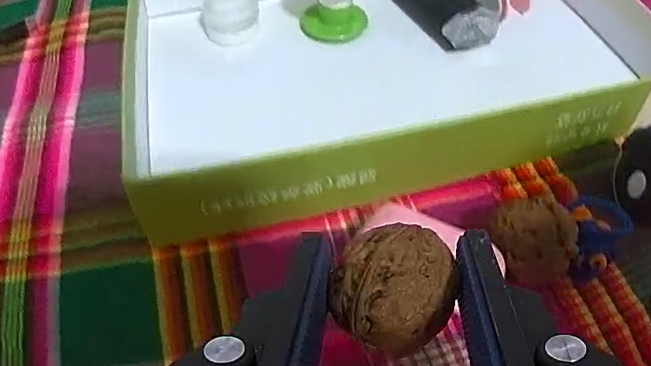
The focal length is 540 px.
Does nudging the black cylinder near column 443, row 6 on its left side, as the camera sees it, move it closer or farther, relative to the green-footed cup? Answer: Farther.
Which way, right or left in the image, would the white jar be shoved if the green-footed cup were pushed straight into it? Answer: Left.
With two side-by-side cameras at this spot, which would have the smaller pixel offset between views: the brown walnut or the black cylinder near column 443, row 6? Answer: The black cylinder.
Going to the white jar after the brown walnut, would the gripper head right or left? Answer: Left.
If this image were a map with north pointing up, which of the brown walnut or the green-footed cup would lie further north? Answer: The green-footed cup.
